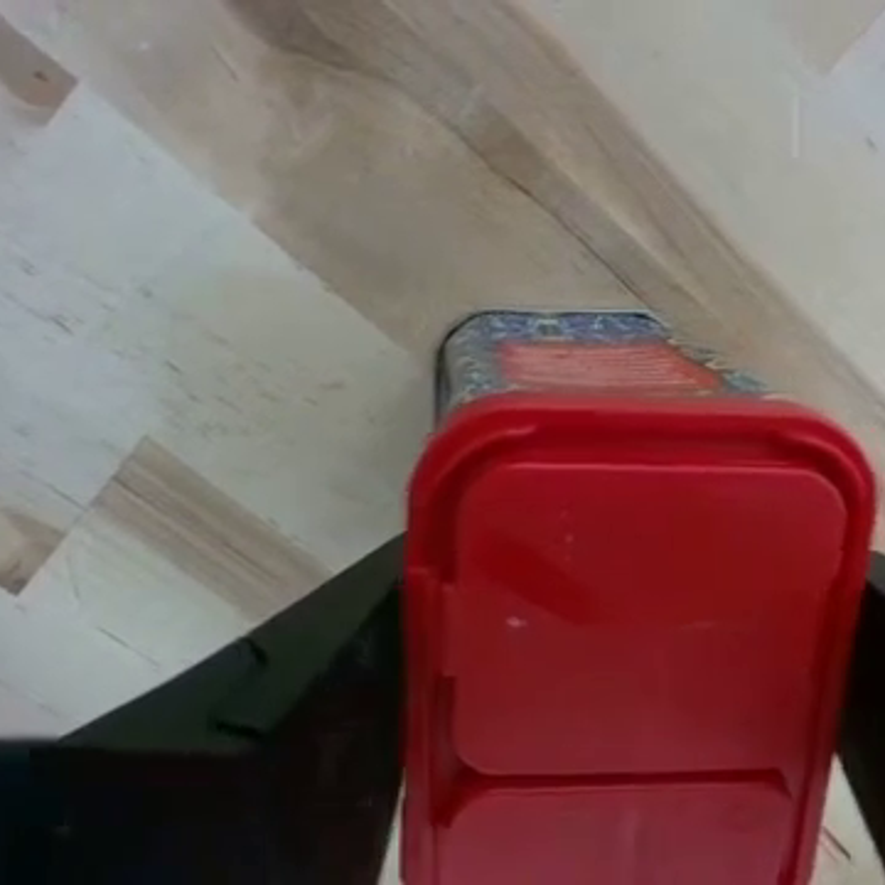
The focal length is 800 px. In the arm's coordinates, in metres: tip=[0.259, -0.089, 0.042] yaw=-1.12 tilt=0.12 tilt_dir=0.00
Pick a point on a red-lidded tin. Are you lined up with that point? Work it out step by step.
Red-lidded tin: at (640, 500)
Spot straight below the gripper: (628, 571)
Error right in the picture ≈ -0.004 m
Error up in the picture ≈ 0.021 m
Picture right, in the arm's axes = (cos(yaw), sin(yaw)) = (cos(-1.12), sin(-1.12)) = (0.436, -0.900)
Picture up, in the arm's axes = (-sin(yaw), cos(yaw)) = (0.900, 0.436)
Move = error right · picture right + error up · picture up = -0.004 · (0.436, -0.900) + 0.021 · (0.900, 0.436) = (0.017, 0.013) m
Goal = tip + move = (0.259, -0.089) + (0.017, 0.013) = (0.276, -0.076) m
Distance to move = √(0.017² + 0.013²) = 0.021 m
Lined up (within 0.02 m)? 0.021 ≥ 0.02, so no
